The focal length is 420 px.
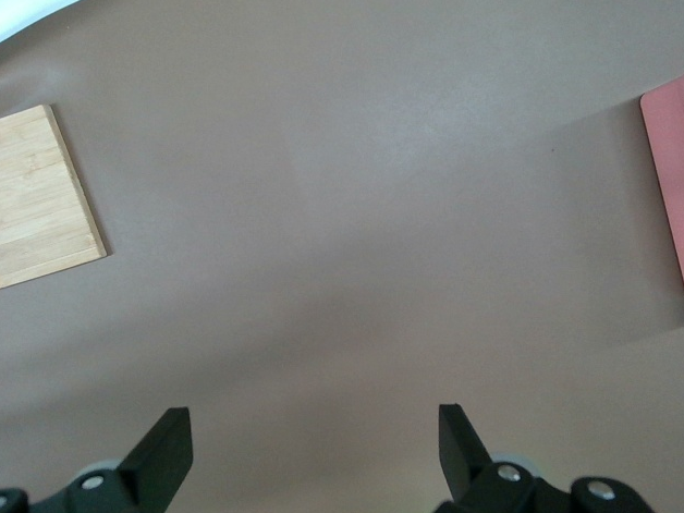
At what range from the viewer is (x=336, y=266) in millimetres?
637

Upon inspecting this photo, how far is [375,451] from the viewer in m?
0.680

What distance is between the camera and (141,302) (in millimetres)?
675

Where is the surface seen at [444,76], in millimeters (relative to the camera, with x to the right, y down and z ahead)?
(142, -248, 580)

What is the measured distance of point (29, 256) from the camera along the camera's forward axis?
2.172 ft

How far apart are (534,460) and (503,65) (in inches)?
23.43

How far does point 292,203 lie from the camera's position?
628mm

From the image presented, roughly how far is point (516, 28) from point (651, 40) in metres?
0.175

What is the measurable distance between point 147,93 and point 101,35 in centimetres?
10.3

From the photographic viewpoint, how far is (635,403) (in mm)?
629

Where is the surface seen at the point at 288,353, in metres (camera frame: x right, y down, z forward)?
(-0.085, 0.153, 0.666)

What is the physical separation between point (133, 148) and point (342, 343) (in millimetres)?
435

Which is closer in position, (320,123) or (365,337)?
(320,123)

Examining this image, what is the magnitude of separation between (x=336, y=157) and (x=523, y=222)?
11.25 inches

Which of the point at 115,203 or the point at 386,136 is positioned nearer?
the point at 386,136

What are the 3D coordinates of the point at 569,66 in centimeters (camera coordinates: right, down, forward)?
(30.7, -25.6, 56.4)

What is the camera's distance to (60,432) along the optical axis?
727 mm

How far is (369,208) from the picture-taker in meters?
0.619

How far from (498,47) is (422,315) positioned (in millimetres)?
390

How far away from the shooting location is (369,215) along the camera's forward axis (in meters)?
0.621

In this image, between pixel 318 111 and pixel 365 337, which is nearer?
pixel 318 111
